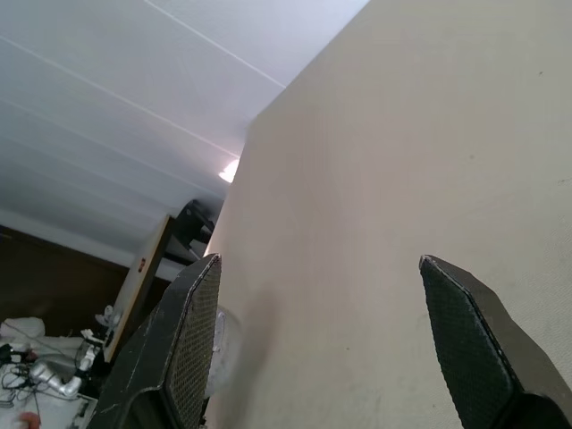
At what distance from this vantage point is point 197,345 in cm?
8.0

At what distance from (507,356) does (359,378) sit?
189 millimetres

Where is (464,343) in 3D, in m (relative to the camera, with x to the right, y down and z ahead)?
(0.041, 0.029, 0.079)

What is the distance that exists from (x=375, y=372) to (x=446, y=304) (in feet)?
0.511

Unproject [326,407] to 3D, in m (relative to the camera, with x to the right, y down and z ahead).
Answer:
(0.032, 0.140, 0.253)

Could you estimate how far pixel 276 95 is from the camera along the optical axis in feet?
3.128

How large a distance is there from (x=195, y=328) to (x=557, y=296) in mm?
159

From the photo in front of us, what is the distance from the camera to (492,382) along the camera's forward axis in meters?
0.068

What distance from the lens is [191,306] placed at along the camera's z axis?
0.256 feet

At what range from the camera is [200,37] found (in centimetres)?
83.6

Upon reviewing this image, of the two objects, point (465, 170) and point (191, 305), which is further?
point (465, 170)

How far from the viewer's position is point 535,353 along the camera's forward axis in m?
0.067

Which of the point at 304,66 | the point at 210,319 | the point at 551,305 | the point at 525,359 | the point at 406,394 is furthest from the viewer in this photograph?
the point at 304,66

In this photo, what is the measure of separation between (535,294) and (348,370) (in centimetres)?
13.4

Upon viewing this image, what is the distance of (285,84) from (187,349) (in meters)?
0.911

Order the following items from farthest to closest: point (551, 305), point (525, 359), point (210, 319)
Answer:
point (551, 305), point (210, 319), point (525, 359)

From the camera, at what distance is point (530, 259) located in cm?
16.8

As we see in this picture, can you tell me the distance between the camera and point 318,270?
34.8 cm

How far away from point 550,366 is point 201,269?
0.078m

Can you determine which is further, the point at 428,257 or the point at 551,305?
the point at 551,305

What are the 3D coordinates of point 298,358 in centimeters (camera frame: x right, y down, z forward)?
(1.5, 12.8, 31.0)

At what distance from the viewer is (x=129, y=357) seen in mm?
69
